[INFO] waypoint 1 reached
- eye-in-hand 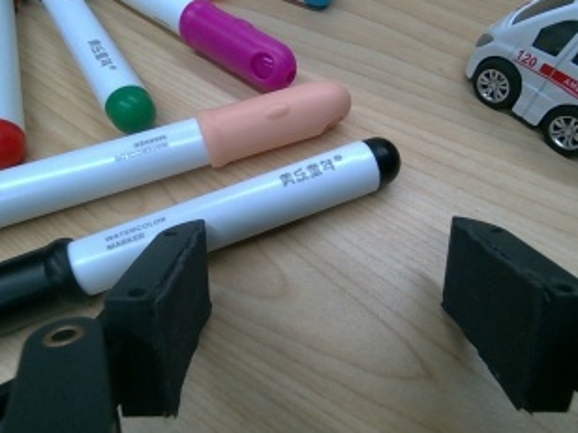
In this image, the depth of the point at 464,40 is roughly 15.8 centimetres.
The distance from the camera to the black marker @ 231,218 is 10.5 centimetres.
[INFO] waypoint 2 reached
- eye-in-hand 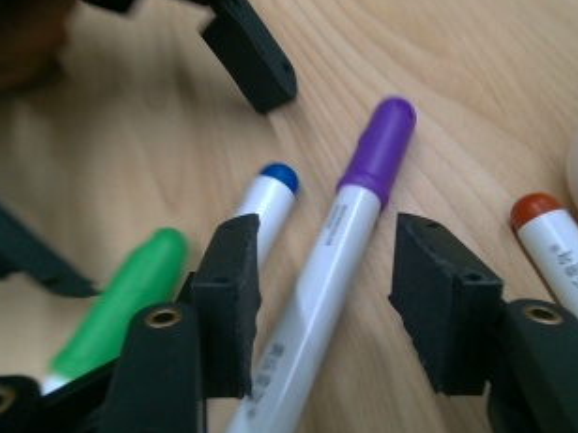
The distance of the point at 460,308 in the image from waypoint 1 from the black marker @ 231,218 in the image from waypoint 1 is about 5.8 centimetres.
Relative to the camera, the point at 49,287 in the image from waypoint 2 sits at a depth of 10.7 centimetres.
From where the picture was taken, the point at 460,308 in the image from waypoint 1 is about 8.4 centimetres away.
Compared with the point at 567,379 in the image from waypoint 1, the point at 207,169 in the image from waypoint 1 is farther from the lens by 6.9 centimetres.
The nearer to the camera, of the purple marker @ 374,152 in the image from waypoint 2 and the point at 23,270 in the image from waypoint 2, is the point at 23,270 in the image from waypoint 2.
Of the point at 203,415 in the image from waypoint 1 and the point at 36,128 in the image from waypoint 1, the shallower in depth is the point at 203,415 in the image from waypoint 1.
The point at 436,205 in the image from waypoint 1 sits 12.0 centimetres from the camera.
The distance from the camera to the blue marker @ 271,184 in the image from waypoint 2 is 12.7 centimetres.
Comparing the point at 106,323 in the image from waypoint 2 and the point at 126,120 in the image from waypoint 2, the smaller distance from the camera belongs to the point at 106,323 in the image from waypoint 2.
